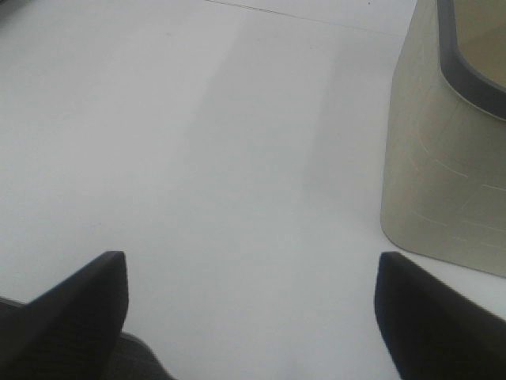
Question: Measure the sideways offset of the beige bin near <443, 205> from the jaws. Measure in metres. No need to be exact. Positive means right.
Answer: 0.16

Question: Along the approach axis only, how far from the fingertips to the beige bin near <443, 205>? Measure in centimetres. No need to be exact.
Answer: 20

